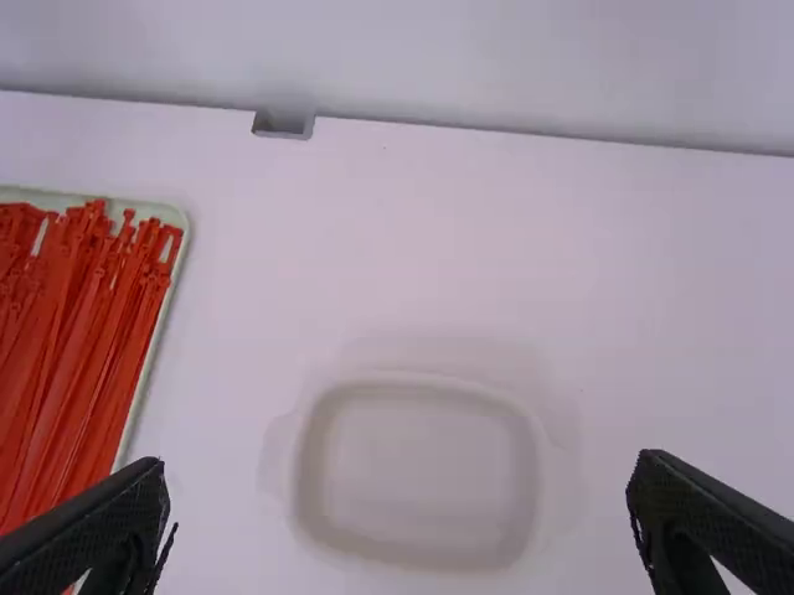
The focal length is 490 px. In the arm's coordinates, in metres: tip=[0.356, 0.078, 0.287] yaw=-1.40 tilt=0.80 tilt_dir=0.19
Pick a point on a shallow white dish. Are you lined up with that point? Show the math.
Shallow white dish: at (422, 477)
Going straight down, the gripper lands at: (412, 479)
Offset right in the picture ≈ 0.009 m
Offset up in the picture ≈ 0.001 m
Picture right, in the arm's axes = (cos(yaw), sin(yaw)) = (cos(-1.40), sin(-1.40)) = (0.170, -0.985)
Picture up, in the arm's axes = (-sin(yaw), cos(yaw)) = (0.985, 0.170)
Move = offset right · picture right + offset up · picture up = 0.009 · (0.170, -0.985) + 0.001 · (0.985, 0.170) = (0.003, -0.009) m
Goal = tip + move = (0.356, 0.078) + (0.003, -0.009) = (0.359, 0.069) m
Distance to move = √(0.003² + (-0.009)²) = 0.009 m
Lined up (within 0.02 m)? 0.009 < 0.02, so yes
